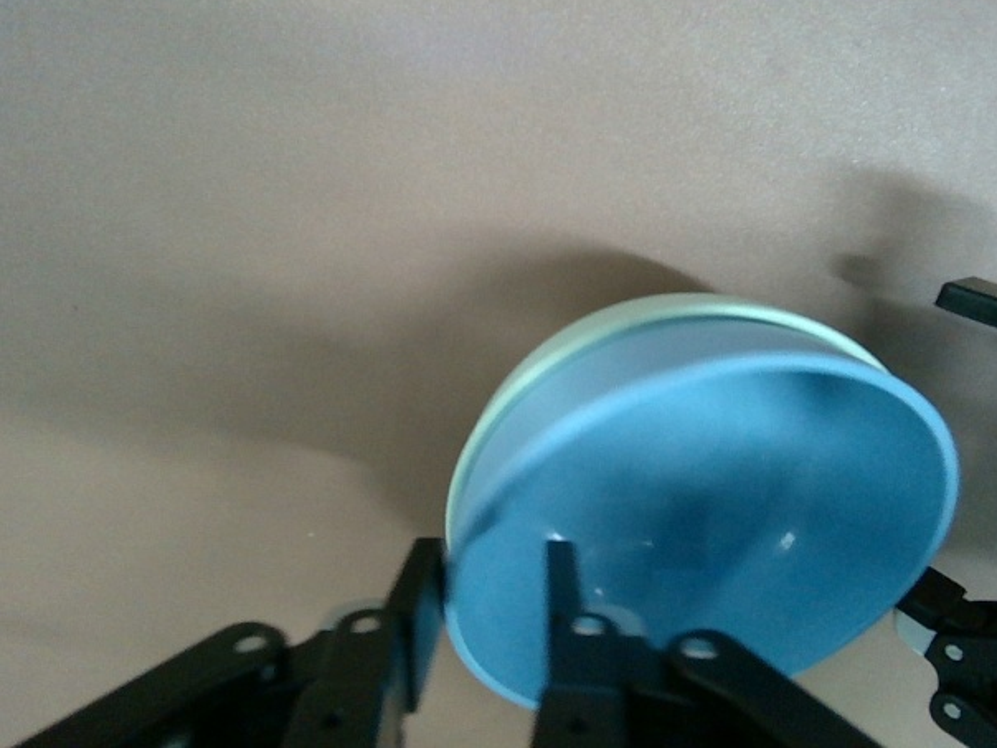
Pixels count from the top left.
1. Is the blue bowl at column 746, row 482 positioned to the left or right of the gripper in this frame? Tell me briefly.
To center on the blue bowl at column 746, row 482, the arm must translate right.
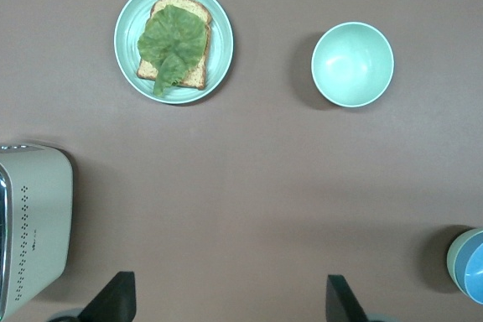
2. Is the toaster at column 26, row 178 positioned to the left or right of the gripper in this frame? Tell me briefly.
To center on the toaster at column 26, row 178, the arm must translate left.
